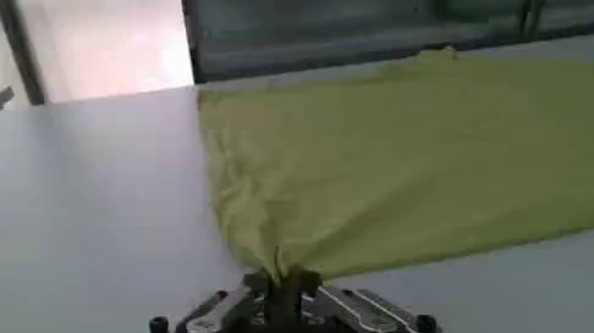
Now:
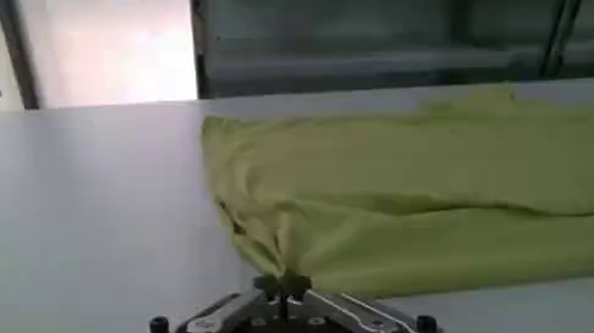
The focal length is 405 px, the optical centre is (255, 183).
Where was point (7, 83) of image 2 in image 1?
[17, 86]
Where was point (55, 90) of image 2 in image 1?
[60, 90]
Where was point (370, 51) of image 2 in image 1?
[354, 33]
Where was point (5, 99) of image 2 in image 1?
[15, 100]
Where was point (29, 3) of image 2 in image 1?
[31, 11]
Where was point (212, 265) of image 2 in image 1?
[191, 201]
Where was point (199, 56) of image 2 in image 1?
[192, 50]
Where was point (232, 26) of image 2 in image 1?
[222, 19]
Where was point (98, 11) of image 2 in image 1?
[95, 15]
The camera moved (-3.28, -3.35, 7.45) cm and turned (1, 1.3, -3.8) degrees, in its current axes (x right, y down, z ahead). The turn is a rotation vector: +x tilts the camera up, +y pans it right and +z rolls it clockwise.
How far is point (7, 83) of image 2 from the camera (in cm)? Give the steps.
Same point in image 1: (17, 86)
Lens distortion: small
With the camera's turn undone = (17, 86) rotated by (-1, -1.3, 3.8) degrees = (12, 76)
Disparity in y = 76 - 83 = -7 px, too small to triangulate
Depth by eye ≈ 158.8 cm
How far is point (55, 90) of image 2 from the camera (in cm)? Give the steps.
Same point in image 1: (60, 90)
Lens distortion: small
With the camera's turn undone = (60, 90) rotated by (-1, -1.3, 3.8) degrees = (56, 83)
Disparity in y = 83 - 90 = -7 px, too small to triangulate
Depth by eye ≈ 160.4 cm
